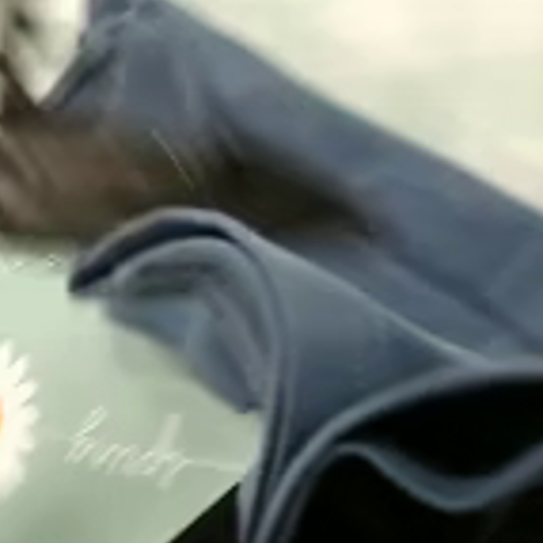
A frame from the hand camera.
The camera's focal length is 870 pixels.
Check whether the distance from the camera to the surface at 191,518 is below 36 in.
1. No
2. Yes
2
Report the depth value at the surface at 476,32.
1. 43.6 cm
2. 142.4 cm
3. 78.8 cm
1
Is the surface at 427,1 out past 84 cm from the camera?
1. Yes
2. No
2
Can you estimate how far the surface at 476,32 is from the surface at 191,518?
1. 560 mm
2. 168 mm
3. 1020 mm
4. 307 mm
4
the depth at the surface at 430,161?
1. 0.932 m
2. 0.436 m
2
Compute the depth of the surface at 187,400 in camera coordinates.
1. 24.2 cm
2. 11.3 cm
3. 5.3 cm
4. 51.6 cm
4
